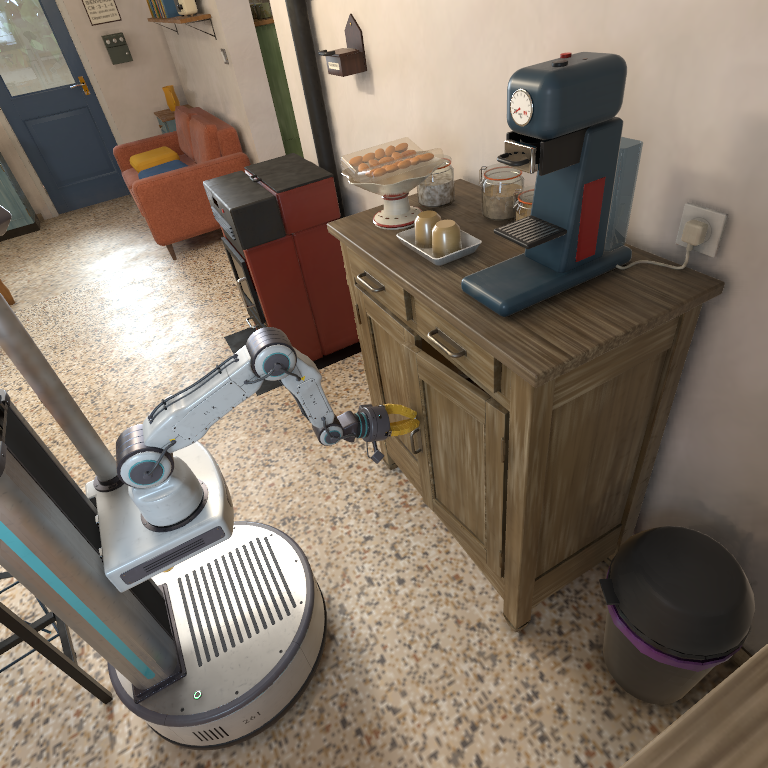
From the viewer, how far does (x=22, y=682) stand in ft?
5.194

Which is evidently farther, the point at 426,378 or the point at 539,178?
the point at 426,378

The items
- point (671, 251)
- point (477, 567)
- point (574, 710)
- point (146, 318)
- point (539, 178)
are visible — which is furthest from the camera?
point (146, 318)

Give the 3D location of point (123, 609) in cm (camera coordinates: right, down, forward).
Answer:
(-55.9, 48.4, 110.7)

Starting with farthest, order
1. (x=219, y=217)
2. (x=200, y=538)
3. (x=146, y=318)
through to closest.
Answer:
(x=146, y=318) > (x=219, y=217) > (x=200, y=538)

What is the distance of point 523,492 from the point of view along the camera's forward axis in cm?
108.8

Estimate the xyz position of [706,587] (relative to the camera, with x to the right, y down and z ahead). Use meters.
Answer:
(0.659, 0.416, 1.054)

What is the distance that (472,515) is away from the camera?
138.4 centimetres

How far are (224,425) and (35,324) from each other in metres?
1.960

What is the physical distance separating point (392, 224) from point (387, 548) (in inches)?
42.16

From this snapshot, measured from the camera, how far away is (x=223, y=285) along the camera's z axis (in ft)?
11.421

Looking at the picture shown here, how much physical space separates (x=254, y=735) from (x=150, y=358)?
83.86 inches

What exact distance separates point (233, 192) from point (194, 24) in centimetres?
240.0

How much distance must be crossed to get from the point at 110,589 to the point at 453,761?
92.8cm

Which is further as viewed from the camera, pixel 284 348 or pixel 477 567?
pixel 477 567

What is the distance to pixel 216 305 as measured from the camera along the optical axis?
3.277 m

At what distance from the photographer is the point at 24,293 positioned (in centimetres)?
381.0

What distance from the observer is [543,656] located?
144.6 centimetres

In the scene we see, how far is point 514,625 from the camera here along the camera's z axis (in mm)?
1473

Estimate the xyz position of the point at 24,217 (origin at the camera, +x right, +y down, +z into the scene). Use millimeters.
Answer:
(-3280, -1519, 4708)

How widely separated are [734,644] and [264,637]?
1.074 meters

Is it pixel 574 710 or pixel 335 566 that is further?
pixel 335 566

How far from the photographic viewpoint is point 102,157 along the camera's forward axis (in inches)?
200.20
